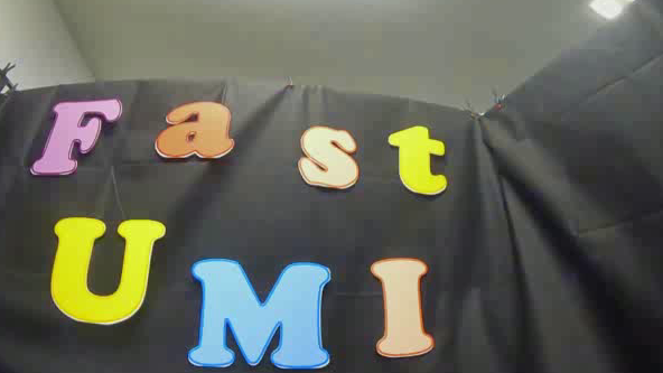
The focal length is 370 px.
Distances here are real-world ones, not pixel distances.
<question>Can you measure the spot at (9,215) to the spot at (449,341)? Reply in plain English.</question>
<answer>Around 133.9 centimetres.</answer>
<question>Find the distance between the spot at (472,202) and the camera. Reply in plain English.</question>
<answer>Close to 107.0 centimetres.</answer>
<question>How far off is the spot at (472,202) from the spot at (412,118)? Reply in plain English.</question>
<answer>It's about 38.4 centimetres.</answer>
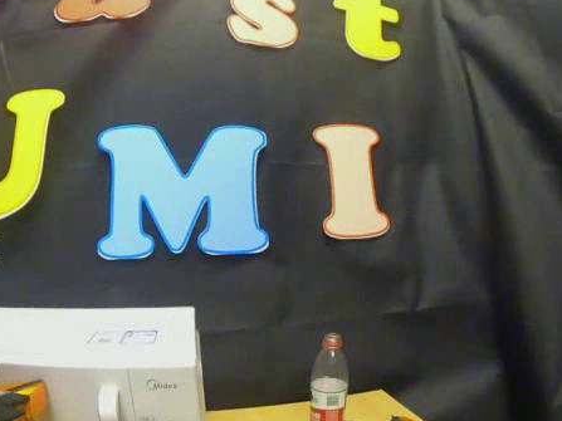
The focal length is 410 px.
<question>Can you measure the microwave at (112,365) to the plastic bottle at (330,391)? Reply in plain English.</question>
<answer>Around 35.5 centimetres.</answer>
<question>Find the distance between the plastic bottle at (330,391) and the camera. Reply in plain English.</question>
<answer>Close to 57.2 centimetres.</answer>
<question>How far off is the spot at (79,123) from the spot at (192,127)? Reply in plain English.</question>
<answer>It's about 23.5 centimetres.</answer>
